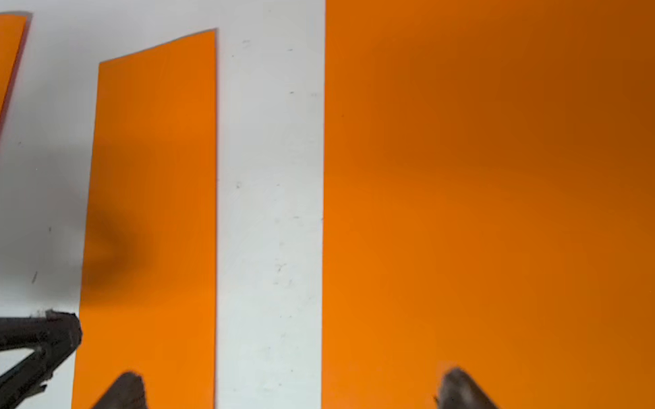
<question>Estimate the distance that separates the wide unfolded rectangular paper at column 548, row 156 and the surface at column 87, row 139. In millimetres, please.</question>
<answer>299</answer>
<question>How much distance separates the camera from the wide unfolded rectangular paper at column 548, row 156, in millimetres?</question>
<answer>235</answer>
<question>Which is farther away in this picture, the surface at column 49, row 151 or the surface at column 457, row 400?</question>
<answer>surface at column 49, row 151</answer>
<question>Please tell me whether the surface at column 310, row 364 or the surface at column 114, row 11 is farther from the camera.</question>
<answer>surface at column 114, row 11</answer>
<question>Estimate the true distance between the surface at column 457, row 400 and the surface at column 135, row 211. In millimetres, please.</question>
<answer>259</answer>
